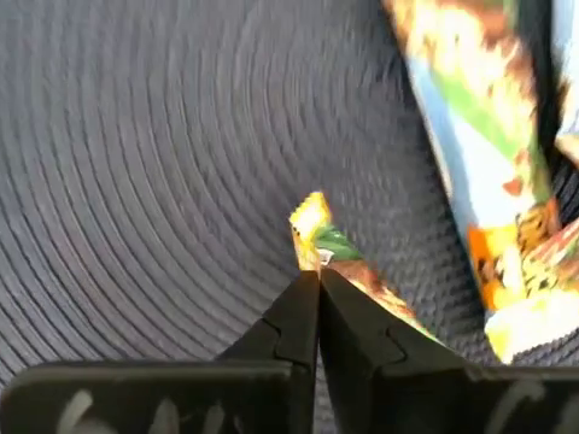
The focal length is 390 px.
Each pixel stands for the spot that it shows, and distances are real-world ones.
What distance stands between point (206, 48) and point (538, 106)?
0.116 m

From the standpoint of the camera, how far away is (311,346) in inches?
2.53

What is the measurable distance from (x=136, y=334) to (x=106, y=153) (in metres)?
0.062

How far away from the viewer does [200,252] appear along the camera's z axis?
0.437 ft

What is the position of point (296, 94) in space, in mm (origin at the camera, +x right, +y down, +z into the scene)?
(2, -41, 131)

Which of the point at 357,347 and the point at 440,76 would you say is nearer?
the point at 357,347

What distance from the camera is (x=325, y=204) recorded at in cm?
13.4

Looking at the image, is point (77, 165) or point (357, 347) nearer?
point (357, 347)

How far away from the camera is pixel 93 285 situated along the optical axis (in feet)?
0.428

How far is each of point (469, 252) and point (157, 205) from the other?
0.108m

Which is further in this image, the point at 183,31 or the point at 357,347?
the point at 183,31

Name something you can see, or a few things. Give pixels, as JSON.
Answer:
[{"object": "brown-green granola bar", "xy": [344, 261]}]

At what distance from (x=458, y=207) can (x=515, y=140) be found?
0.087 ft

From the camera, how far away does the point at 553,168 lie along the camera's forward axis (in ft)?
0.476

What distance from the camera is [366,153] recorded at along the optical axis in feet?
0.445

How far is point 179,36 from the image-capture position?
125 mm

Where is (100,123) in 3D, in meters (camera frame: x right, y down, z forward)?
(-0.061, -0.030, 0.125)

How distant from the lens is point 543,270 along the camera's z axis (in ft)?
0.426
